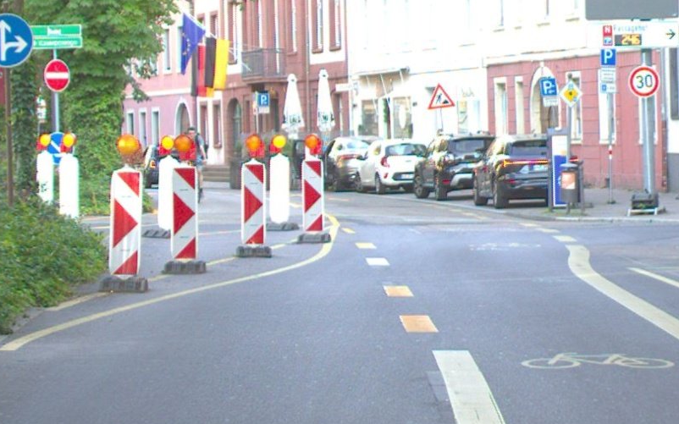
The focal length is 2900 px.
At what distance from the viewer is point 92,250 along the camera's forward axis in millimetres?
28985

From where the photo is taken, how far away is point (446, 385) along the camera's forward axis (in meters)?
17.1

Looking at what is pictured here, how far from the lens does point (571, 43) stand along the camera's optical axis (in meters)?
78.6

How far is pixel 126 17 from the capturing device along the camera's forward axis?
56375mm

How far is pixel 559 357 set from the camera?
19262mm

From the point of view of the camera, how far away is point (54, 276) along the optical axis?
83.5 feet

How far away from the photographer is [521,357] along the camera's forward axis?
19266 millimetres

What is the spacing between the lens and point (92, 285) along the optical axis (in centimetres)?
2732

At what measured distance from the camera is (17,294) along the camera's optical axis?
74.9ft

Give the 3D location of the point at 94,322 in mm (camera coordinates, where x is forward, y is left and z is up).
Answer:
(22936, 1923, -864)

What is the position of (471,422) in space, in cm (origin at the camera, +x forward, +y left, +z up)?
(1492, -68, -108)
